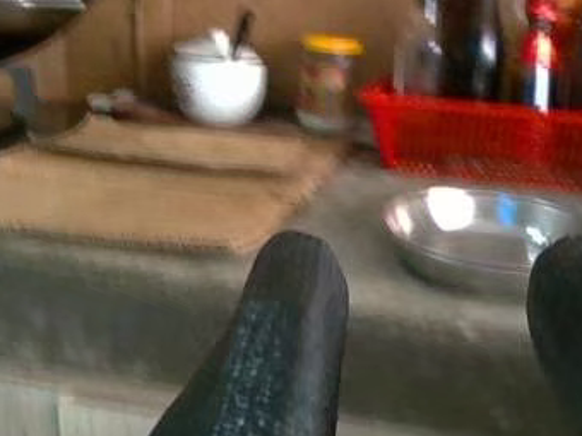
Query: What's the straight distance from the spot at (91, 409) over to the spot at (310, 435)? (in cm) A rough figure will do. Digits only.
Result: 44
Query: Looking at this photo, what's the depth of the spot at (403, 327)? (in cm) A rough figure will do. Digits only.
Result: 39
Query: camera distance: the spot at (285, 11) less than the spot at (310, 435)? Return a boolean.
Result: False
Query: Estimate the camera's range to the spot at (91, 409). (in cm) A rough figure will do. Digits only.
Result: 47
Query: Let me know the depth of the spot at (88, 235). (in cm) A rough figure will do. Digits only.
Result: 47
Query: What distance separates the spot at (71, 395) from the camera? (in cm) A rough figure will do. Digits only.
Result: 47
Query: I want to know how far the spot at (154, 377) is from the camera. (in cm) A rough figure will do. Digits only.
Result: 45
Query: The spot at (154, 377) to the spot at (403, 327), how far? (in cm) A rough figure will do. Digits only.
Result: 16
